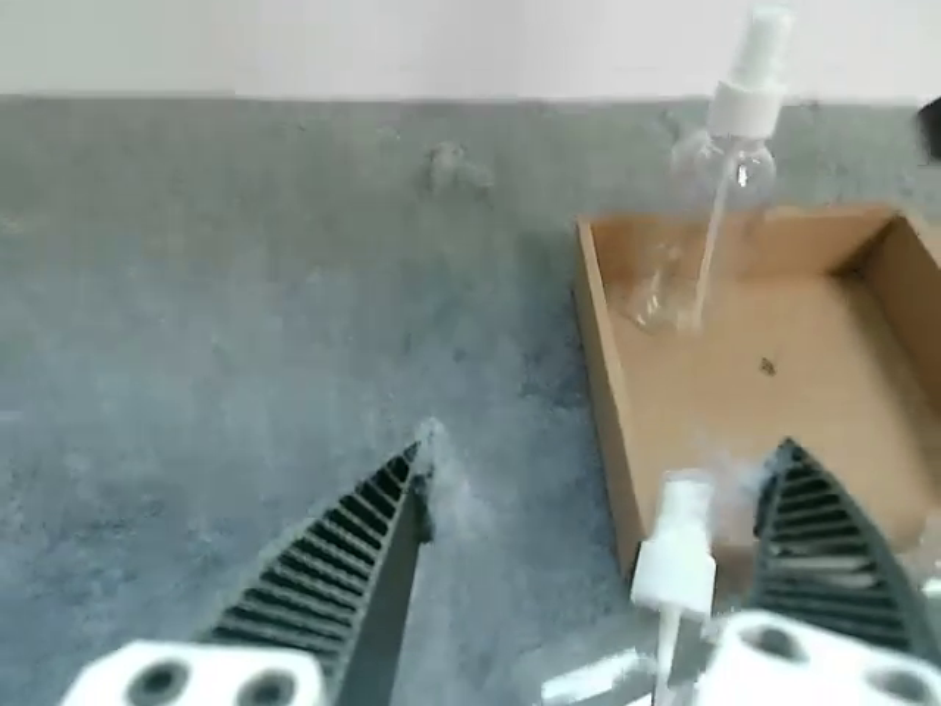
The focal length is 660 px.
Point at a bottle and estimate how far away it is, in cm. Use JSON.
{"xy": [724, 172], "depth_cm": 25.6}
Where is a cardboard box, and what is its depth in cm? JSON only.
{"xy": [834, 297], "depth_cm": 31.8}
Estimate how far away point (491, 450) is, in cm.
27.4
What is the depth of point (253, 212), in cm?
35.7
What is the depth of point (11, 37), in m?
0.41
